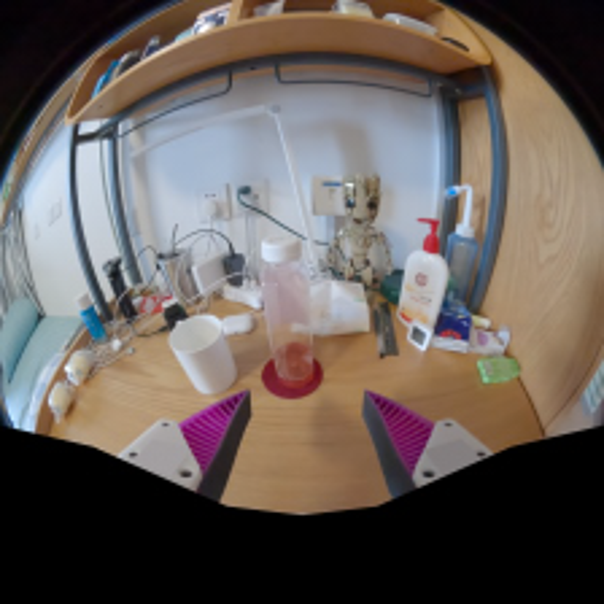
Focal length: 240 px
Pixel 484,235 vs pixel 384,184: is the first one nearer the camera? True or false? true
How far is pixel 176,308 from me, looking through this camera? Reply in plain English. Its depth is about 40.8 centimeters.
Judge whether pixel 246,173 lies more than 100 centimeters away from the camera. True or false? false
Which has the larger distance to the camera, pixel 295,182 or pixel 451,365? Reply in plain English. Looks like pixel 295,182.
